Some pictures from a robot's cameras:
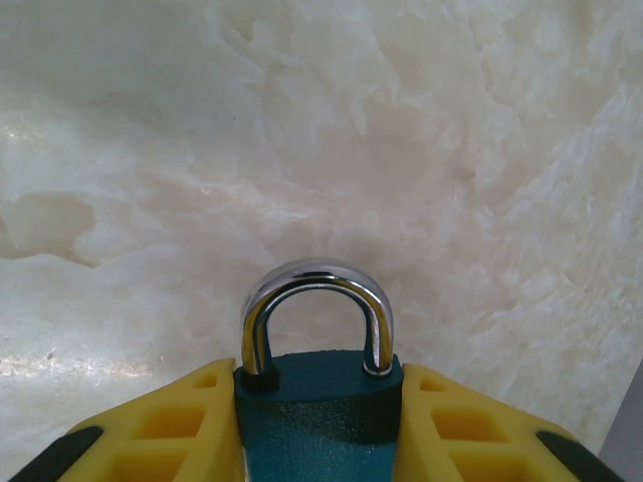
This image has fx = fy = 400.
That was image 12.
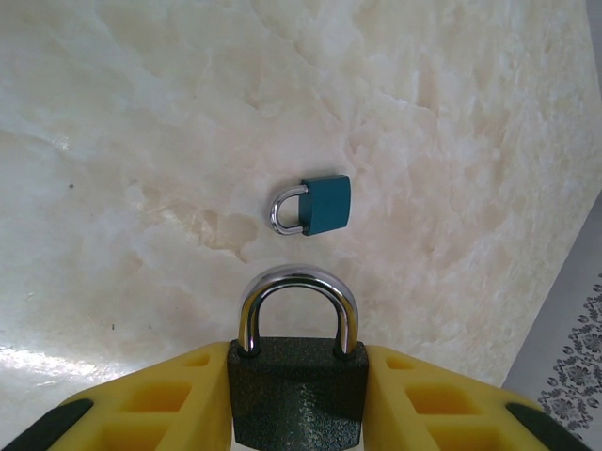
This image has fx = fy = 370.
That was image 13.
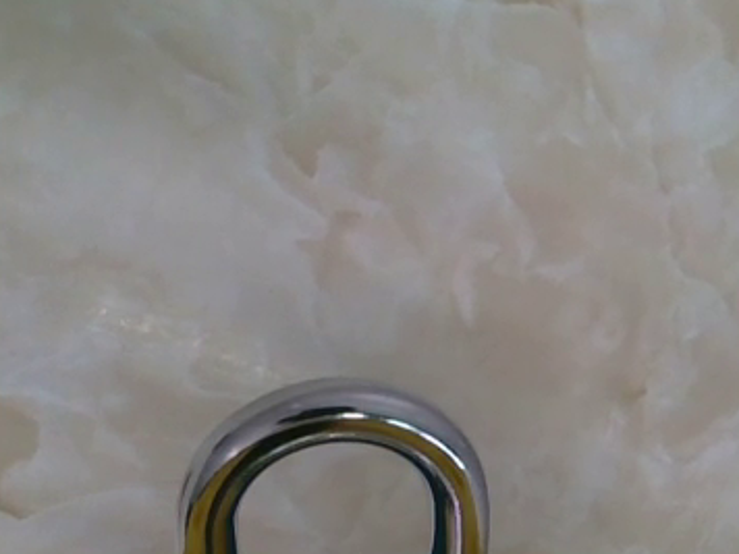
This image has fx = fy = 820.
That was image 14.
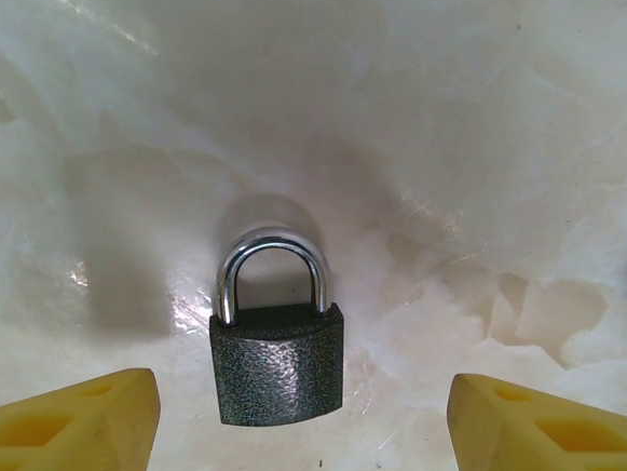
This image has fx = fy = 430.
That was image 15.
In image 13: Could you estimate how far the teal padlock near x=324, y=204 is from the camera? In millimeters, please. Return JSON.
{"estimate_mm": 245}

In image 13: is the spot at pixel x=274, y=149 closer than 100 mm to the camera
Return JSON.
{"estimate": false}

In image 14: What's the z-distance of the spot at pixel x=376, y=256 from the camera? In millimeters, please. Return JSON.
{"estimate_mm": 228}

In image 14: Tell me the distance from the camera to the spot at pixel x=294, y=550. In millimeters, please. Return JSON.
{"estimate_mm": 228}

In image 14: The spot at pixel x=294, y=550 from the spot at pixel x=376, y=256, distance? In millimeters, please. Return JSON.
{"estimate_mm": 87}

